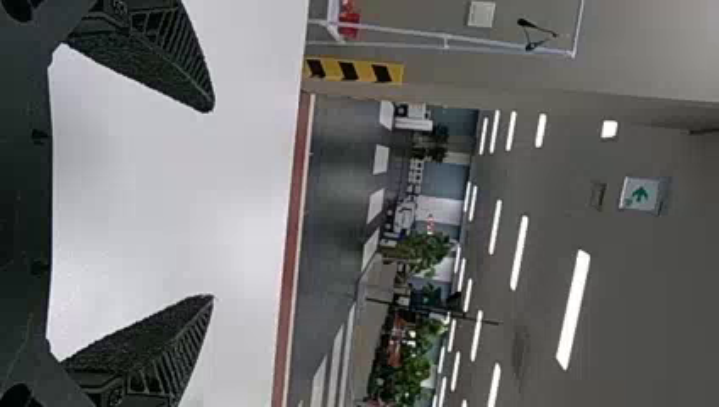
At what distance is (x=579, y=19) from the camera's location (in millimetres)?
1630

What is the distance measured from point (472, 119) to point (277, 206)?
13152 mm

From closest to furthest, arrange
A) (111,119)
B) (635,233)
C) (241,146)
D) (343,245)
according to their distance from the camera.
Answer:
(111,119) < (241,146) < (635,233) < (343,245)

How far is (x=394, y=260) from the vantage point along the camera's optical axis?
8.73 metres

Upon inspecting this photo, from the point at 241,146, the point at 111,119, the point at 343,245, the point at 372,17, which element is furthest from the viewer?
the point at 343,245

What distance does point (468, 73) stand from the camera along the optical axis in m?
1.91

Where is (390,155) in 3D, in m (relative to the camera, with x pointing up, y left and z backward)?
(1.109, -0.738, -8.713)

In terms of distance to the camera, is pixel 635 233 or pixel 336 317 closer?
pixel 635 233

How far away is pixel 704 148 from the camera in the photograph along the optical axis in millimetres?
2323

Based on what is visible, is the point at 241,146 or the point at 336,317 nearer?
the point at 241,146

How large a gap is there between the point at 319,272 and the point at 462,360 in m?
6.08

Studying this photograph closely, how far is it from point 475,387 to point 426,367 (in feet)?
7.02

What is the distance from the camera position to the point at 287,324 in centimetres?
323.6

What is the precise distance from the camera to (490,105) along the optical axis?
96.27 inches

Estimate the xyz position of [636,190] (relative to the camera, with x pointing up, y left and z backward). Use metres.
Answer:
(0.081, -2.001, -2.627)

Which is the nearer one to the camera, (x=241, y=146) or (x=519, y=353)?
(x=241, y=146)

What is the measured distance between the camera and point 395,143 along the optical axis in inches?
358.44

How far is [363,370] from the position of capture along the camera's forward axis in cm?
810.3

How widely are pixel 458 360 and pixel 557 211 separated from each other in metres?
5.49

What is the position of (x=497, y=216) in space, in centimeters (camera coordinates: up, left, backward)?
(-31.2, -302.9, -805.0)

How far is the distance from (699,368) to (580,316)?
151.3cm

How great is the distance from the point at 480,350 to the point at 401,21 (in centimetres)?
717.3

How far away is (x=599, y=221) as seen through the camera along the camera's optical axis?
3588 mm
